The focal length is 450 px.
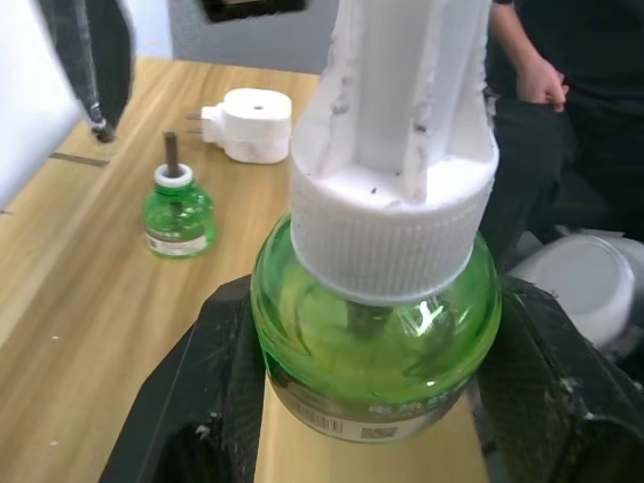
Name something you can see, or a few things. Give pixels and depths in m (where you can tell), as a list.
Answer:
- person (605, 73)
- bare wick (171, 152): 0.252 m
- mosquito repellent heater (248, 124): 0.336 m

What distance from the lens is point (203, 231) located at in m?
0.28

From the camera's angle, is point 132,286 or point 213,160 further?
point 213,160

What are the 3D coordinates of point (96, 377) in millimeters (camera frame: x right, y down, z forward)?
(-106, 64, 212)

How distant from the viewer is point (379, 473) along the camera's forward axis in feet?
0.64

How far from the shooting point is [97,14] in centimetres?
10.5

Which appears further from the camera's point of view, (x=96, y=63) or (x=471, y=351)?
(x=96, y=63)

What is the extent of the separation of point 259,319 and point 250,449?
2.0cm

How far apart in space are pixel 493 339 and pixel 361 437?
2.7 cm

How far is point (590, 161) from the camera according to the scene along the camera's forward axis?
892 mm

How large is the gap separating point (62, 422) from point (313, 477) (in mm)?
110

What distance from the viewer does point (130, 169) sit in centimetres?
34.4

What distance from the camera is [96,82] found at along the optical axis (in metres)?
0.10

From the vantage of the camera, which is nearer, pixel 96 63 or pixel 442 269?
pixel 442 269

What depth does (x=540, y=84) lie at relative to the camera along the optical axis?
0.88 m

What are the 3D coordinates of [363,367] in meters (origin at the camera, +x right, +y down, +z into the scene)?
(0.006, 0.018, 0.065)

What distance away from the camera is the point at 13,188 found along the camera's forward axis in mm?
318

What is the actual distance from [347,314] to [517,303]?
3.0 cm
